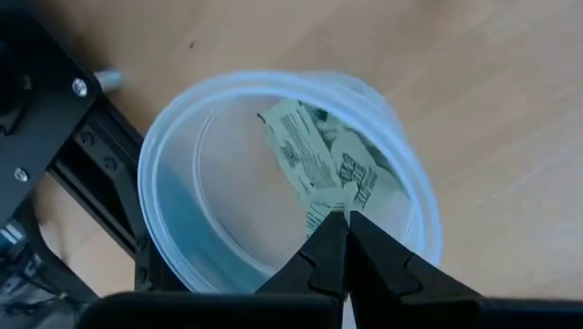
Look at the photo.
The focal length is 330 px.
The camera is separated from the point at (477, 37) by 14.3 centimeters.
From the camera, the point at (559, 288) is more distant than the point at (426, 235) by 8.7 centimeters.
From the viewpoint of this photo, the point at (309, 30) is 16.4 centimeters away.
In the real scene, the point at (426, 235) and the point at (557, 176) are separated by 11.2 centimeters, point to point.
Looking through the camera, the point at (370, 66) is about 16.2 centimeters away.
